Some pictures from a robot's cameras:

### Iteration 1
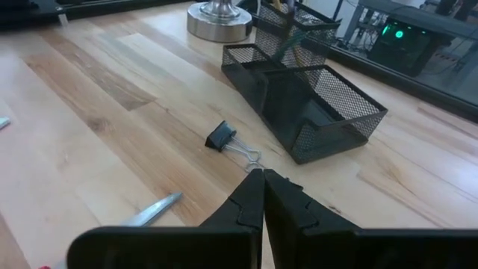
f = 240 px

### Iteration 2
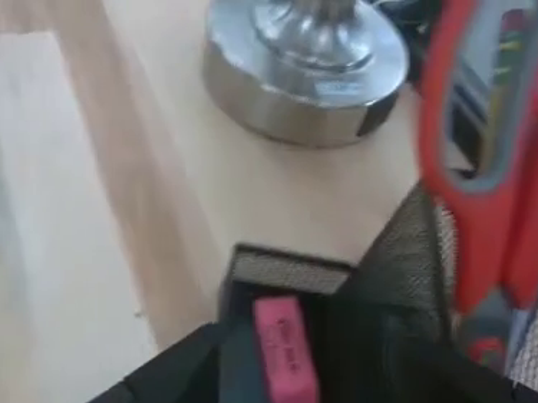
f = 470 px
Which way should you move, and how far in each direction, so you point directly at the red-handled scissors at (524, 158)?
6.6 cm to the right, 3.6 cm up.
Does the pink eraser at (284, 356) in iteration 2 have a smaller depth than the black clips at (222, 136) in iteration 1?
Yes.
